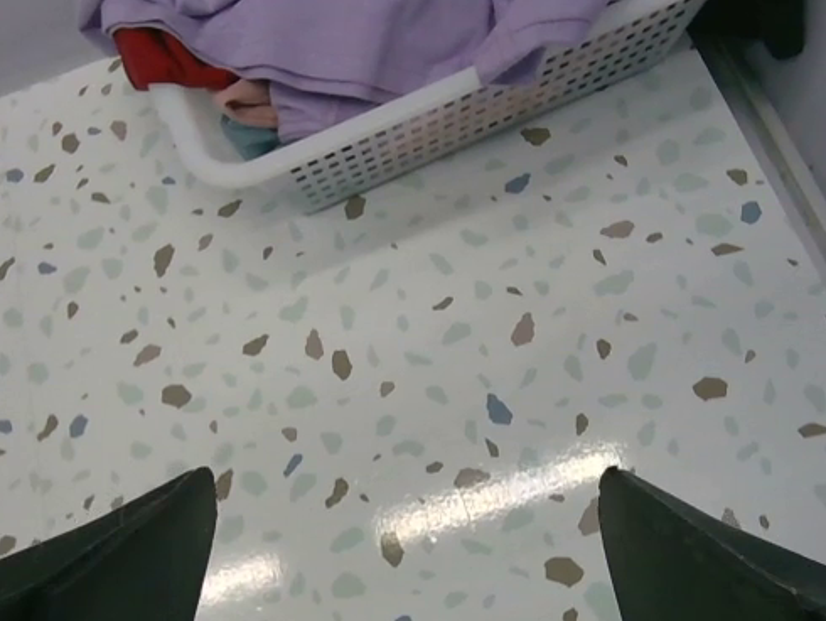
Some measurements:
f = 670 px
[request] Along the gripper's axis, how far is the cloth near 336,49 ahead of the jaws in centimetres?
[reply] 29.6 cm
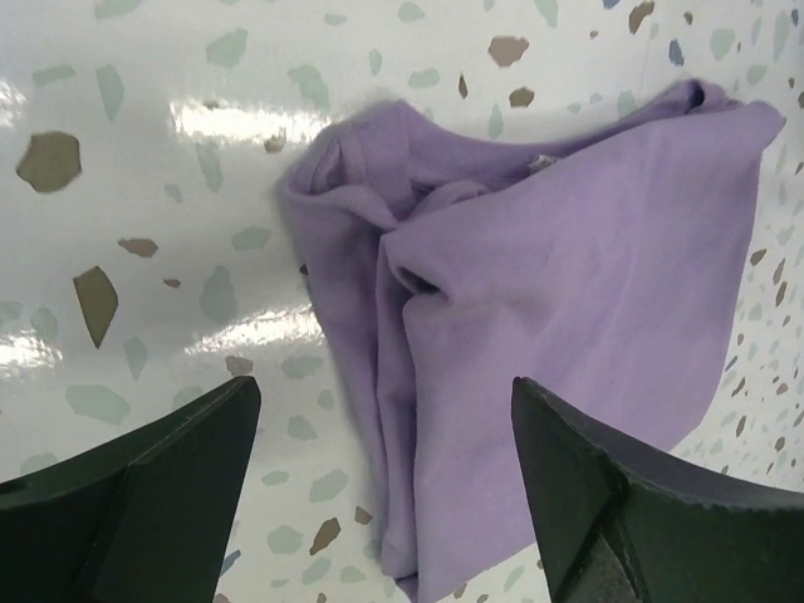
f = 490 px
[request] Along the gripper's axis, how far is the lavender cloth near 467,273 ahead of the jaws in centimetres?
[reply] 4.4 cm
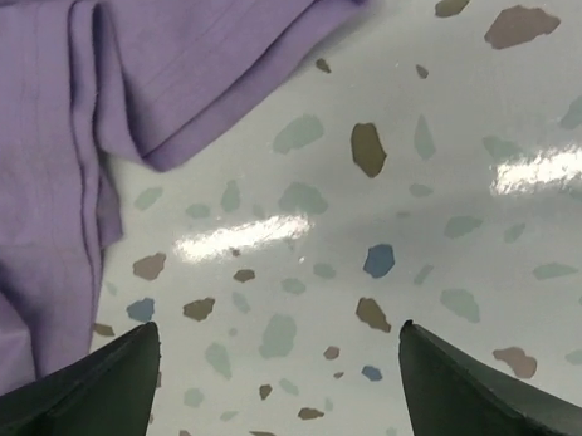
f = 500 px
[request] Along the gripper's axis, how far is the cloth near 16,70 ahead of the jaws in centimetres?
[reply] 9.2 cm
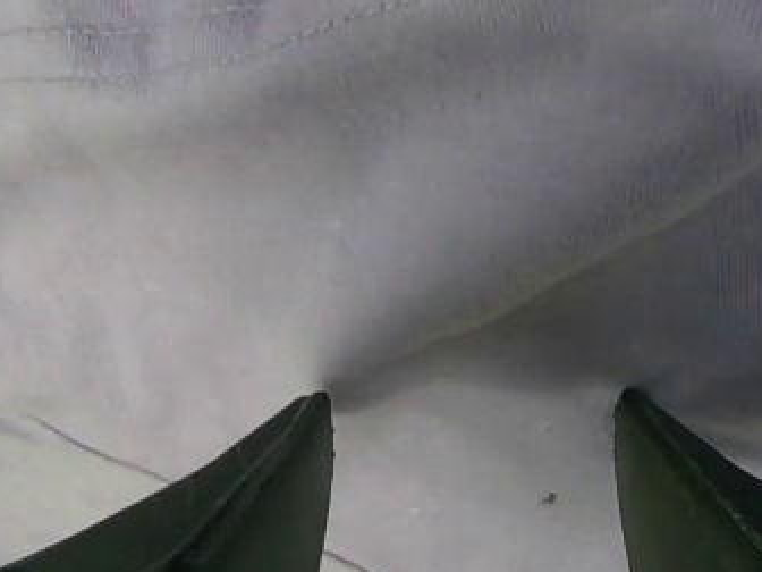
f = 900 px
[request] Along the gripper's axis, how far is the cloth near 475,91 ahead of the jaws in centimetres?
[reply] 1.3 cm
